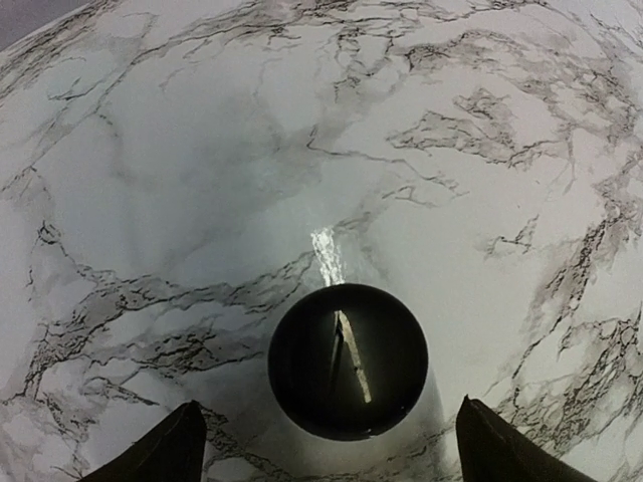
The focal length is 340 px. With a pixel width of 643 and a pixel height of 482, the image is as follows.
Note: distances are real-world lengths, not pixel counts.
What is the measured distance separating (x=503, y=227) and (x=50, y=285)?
0.187 meters

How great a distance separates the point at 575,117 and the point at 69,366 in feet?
0.888

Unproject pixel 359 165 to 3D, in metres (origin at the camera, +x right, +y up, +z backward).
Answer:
(0.012, 0.031, -0.126)

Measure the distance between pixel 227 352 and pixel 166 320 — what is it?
25 mm

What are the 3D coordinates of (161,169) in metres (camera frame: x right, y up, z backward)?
(-0.064, 0.030, -0.118)

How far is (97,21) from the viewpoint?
132 mm

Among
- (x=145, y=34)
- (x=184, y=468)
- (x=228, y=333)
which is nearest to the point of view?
(x=184, y=468)

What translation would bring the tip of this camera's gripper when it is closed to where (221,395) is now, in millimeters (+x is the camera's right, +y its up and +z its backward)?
(-37, 3, -12)

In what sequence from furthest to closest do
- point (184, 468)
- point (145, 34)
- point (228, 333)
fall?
1. point (145, 34)
2. point (228, 333)
3. point (184, 468)

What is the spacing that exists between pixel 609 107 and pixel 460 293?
0.571ft

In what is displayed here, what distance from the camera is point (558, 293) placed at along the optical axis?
124mm

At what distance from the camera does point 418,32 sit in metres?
0.145

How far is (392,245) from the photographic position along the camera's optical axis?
0.396 feet

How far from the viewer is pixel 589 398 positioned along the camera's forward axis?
11.6cm

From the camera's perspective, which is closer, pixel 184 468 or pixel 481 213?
pixel 184 468

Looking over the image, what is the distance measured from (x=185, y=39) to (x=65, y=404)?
16.9 cm

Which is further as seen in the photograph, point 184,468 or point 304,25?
point 304,25

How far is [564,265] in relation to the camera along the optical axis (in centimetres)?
12.7

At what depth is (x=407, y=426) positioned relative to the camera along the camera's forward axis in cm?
10.8

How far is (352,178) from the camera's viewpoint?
0.124 meters

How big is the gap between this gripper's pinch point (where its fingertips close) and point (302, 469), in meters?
0.028

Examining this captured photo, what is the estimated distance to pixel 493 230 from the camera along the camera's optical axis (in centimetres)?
12.6

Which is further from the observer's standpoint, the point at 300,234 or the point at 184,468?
the point at 300,234

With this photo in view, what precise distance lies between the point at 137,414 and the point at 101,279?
0.169 feet

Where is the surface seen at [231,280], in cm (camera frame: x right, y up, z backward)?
(-3.3, -1.1, -11.3)

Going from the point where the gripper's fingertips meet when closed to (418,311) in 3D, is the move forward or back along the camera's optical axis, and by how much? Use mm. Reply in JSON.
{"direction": "forward", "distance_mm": 24}

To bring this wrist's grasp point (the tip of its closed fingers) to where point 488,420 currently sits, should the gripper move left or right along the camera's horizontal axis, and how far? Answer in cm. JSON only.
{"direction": "right", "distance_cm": 4.2}
